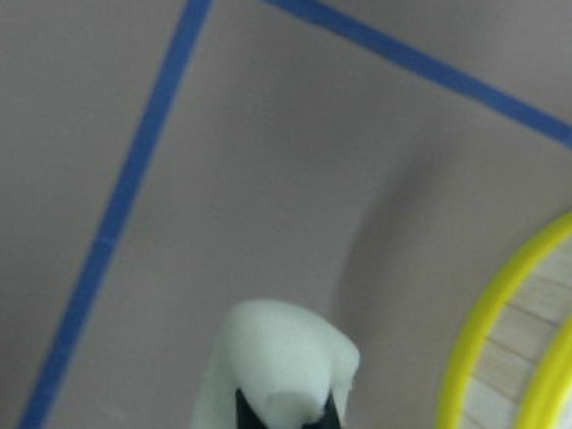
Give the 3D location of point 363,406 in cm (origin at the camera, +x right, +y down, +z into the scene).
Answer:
(3.6, 8.9, 34.2)

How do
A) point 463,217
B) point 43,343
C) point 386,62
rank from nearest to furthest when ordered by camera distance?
1. point 43,343
2. point 386,62
3. point 463,217

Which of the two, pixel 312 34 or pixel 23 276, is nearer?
pixel 23 276

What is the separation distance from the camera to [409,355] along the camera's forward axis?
0.346 meters

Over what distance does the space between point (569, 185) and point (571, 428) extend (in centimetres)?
11.4

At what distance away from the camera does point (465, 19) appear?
32.1 cm

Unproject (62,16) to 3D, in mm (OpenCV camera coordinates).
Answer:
(-84, -75, 258)

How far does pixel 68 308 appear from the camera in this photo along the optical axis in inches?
11.06

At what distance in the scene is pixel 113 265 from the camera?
0.284 meters

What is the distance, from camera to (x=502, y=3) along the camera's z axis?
326mm

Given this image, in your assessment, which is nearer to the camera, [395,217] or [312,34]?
[312,34]

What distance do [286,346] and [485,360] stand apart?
20.4cm

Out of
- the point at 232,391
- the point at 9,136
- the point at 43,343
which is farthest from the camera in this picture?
the point at 43,343

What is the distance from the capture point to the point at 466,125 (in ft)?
1.089

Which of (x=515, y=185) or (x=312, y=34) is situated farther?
(x=515, y=185)

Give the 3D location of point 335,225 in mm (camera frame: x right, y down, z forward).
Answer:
(22, 5, 317)

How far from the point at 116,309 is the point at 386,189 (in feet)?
0.425

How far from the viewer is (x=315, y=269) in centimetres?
31.8

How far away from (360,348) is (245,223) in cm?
8.4

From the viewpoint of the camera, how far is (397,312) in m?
0.338

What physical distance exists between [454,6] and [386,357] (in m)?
0.163

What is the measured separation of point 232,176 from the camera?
11.63 inches

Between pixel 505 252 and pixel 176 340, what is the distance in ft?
0.541
